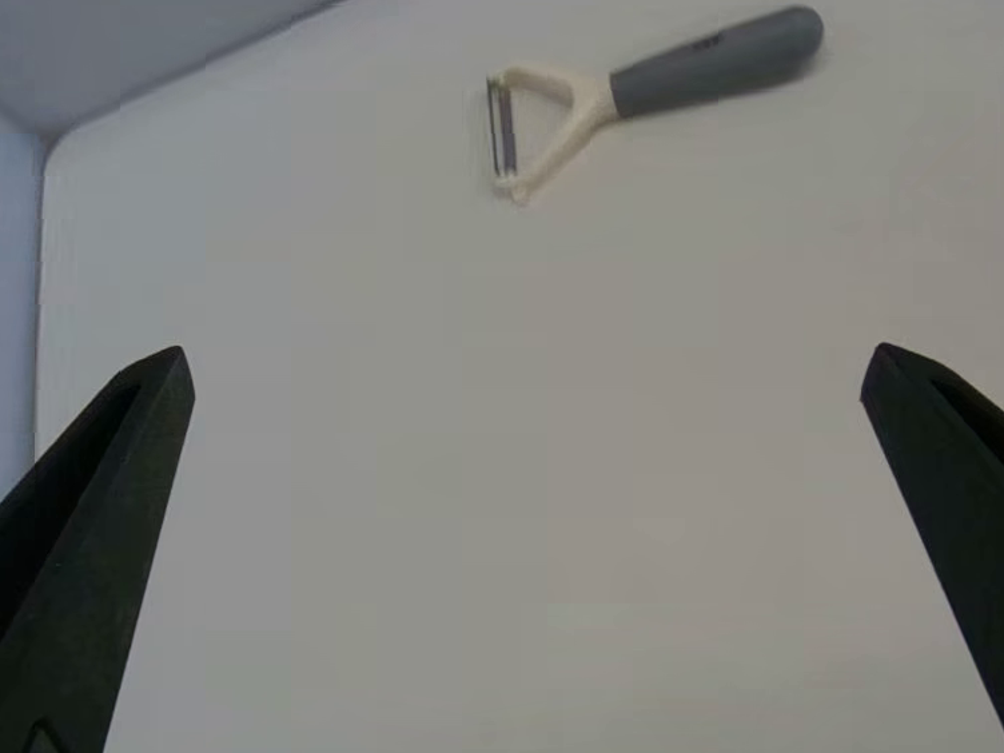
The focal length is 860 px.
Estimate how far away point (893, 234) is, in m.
0.322
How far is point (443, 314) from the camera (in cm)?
37.4
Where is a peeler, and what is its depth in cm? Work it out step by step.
Location: (756, 51)
Opposite edges: (491, 146), (790, 6)
Size in the image = sqrt((790 - 491)^2 + (146 - 6)^2) = 330 px
Actual size: about 13.5 cm
Depth = focal length * actual size / size in the image = 860 * 13.5 / 330 = 35.2 cm
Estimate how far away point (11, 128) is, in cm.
48.5
